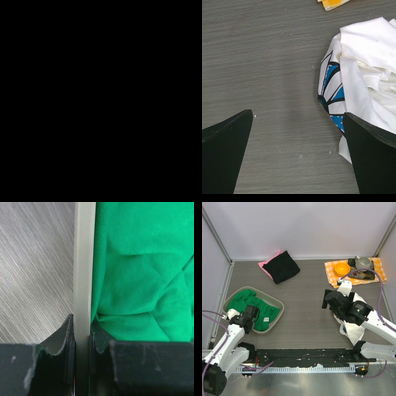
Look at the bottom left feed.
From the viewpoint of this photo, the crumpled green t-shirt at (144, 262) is 17.6 cm away.
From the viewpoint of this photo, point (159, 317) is 19.6 cm away.
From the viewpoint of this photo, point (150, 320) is 19.0 cm away.
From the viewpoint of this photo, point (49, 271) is 17.5 cm away.
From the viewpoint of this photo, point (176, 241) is 17.3 cm away.
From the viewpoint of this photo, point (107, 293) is 17.7 cm away.
